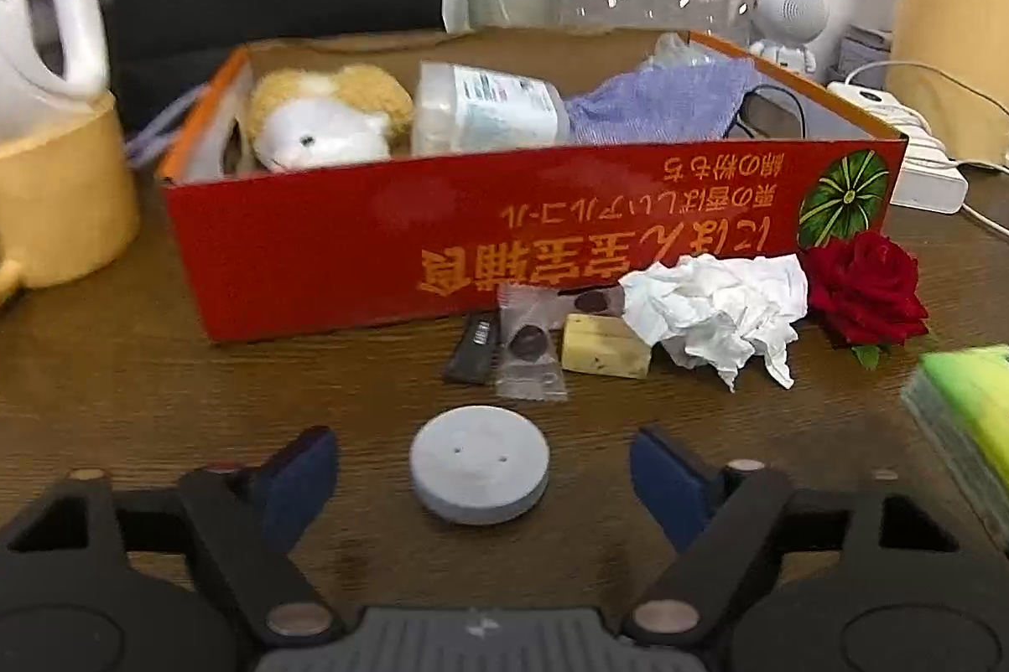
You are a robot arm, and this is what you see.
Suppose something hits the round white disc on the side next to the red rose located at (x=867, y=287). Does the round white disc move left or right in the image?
left
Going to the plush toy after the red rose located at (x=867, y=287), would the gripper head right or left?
left
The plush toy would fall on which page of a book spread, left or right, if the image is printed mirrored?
right
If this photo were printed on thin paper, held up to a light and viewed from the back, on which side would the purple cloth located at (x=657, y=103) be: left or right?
left
